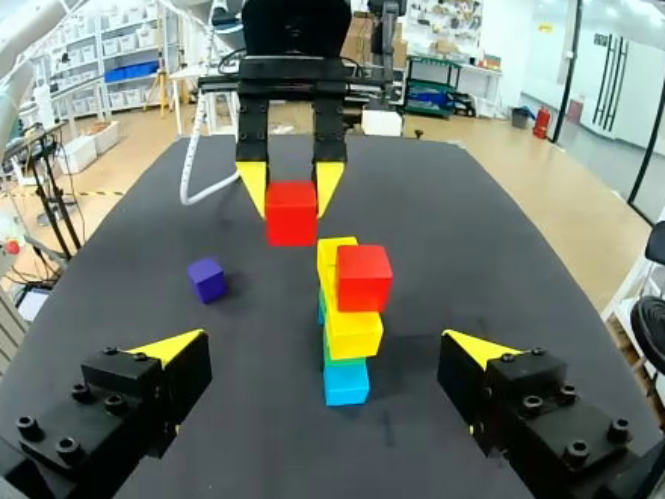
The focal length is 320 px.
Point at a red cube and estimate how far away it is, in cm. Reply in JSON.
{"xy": [364, 275], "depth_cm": 17.9}
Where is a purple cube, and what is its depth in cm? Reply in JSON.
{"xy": [207, 278], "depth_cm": 28.7}
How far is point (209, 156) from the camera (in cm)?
58.3
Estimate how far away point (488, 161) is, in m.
2.68
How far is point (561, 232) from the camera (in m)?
1.80
